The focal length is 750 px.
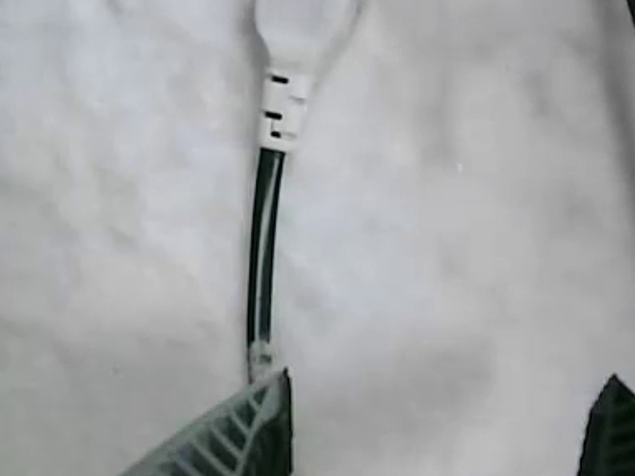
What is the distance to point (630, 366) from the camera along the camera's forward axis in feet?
0.465

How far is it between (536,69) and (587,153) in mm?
19

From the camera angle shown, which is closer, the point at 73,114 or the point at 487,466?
the point at 487,466

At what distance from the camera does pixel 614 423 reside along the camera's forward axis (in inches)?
4.21

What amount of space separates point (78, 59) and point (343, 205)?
6.7 cm

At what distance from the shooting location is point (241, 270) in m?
0.159

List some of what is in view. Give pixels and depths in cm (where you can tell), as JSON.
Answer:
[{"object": "loose plug", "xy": [300, 25], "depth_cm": 14.8}, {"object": "thin cord", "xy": [265, 242]}]

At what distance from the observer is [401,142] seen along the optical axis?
0.153 meters

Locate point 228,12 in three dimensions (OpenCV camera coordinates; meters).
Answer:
(-0.019, -0.048, 0.161)

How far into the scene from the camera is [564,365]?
144 millimetres

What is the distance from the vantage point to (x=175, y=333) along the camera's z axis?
0.529 ft

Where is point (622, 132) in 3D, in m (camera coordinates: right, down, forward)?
(0.059, -0.020, 0.144)

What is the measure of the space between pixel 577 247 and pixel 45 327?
0.114 m

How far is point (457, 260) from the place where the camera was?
0.490ft

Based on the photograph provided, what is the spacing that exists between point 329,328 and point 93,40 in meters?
0.081

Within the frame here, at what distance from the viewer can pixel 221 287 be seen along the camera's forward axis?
0.523ft
